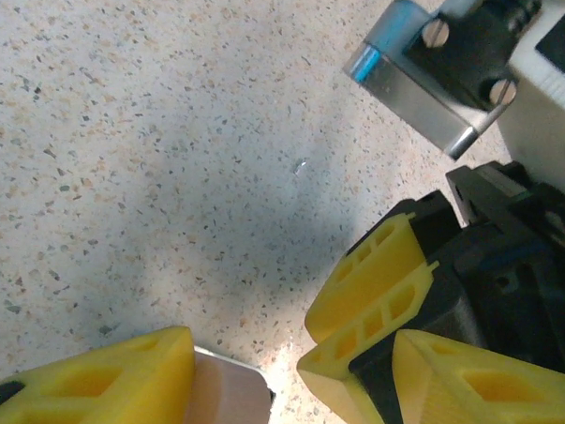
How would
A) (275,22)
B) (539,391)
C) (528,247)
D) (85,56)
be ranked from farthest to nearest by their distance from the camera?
(275,22), (85,56), (528,247), (539,391)

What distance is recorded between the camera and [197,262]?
0.17 metres

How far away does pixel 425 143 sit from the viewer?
0.28m

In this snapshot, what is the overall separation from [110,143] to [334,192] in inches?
4.86

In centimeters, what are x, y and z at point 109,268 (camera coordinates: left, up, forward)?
(7.0, -2.3, 14.8)

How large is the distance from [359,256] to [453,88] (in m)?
0.08

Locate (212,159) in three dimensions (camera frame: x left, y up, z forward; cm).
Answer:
(3.5, 2.6, 18.4)

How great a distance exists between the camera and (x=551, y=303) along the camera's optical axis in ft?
0.28

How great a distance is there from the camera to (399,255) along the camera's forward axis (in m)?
0.14

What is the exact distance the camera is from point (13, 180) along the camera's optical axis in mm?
140

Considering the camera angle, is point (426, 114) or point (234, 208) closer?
point (426, 114)

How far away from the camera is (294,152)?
0.21m

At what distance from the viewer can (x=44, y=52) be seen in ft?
0.52

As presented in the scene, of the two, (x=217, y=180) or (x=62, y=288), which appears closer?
(x=62, y=288)

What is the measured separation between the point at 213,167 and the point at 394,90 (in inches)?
4.42

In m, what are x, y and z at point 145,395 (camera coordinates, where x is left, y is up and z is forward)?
(0.025, -0.033, 0.065)

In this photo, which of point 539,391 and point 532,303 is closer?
point 539,391

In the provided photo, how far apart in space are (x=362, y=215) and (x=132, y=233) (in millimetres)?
133

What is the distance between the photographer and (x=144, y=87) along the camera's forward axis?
17.6 cm

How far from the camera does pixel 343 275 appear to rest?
156 millimetres

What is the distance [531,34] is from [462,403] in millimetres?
76

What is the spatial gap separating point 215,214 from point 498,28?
0.439 ft

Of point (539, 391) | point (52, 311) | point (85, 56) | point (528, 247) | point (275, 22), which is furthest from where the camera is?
point (275, 22)
